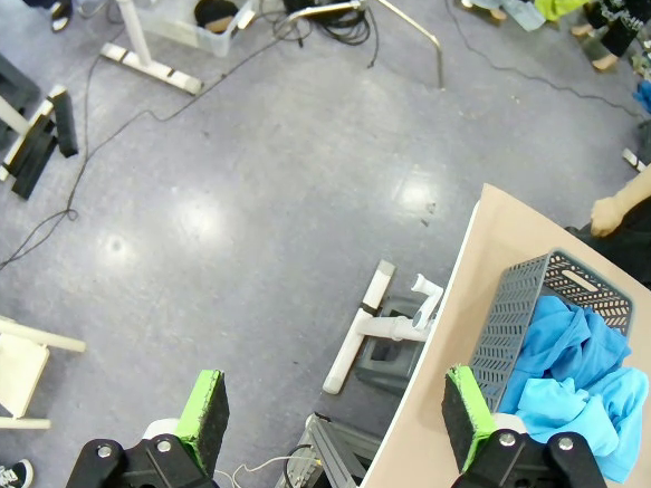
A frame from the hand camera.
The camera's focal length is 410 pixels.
the surface at [68, 371] further from lens than the tops located at [572, 367]
Yes

Who is nearer to the camera, the basket located at [522, 313] or the surface at [490, 195]?
The basket located at [522, 313]

Estimate depth: the surface at [488, 271]. Round it.
0.61 m

what's the real distance the basket located at [522, 313] to the tops located at [572, 367]
Round it.
0.10 m

